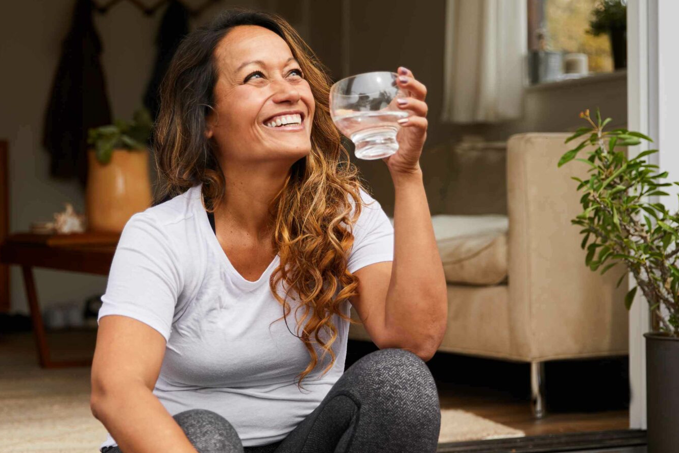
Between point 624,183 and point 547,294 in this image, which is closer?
point 624,183

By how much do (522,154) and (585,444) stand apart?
84 centimetres

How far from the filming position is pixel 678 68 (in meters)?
2.32

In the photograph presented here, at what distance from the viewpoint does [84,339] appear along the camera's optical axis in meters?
5.00

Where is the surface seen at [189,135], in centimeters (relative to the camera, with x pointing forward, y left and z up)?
(161, 23, 14)

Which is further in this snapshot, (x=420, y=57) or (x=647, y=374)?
(x=420, y=57)

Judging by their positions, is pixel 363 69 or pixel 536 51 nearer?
pixel 536 51

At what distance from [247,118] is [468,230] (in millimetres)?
1684

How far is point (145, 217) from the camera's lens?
1497mm

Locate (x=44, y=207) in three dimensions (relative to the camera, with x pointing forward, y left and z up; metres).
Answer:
(5.83, 1.68, 0.11)

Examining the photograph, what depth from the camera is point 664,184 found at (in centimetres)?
211

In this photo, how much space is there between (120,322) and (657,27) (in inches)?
59.5

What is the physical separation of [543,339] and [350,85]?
1674mm

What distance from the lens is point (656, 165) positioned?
231cm

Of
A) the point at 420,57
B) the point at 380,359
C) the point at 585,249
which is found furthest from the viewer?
the point at 420,57

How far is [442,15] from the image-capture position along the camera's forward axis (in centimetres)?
473

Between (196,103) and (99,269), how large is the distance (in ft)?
5.95

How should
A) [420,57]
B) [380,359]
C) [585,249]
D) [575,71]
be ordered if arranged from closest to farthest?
[380,359], [585,249], [575,71], [420,57]

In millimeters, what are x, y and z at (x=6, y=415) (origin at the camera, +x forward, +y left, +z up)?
(2847, 927, -528)

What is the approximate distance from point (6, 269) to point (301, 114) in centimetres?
402

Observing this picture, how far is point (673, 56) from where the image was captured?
232 centimetres

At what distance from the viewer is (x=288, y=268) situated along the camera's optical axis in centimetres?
155

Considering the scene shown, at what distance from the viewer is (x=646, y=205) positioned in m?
2.15
